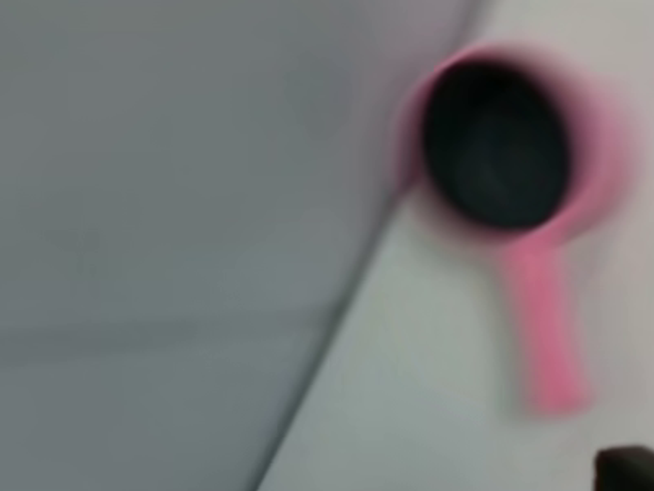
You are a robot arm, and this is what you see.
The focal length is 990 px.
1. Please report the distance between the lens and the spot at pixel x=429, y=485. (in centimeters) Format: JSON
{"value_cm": 50.6}
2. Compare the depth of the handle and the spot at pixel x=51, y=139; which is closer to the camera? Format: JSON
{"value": "spot at pixel x=51, y=139"}
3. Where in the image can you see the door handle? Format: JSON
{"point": null}
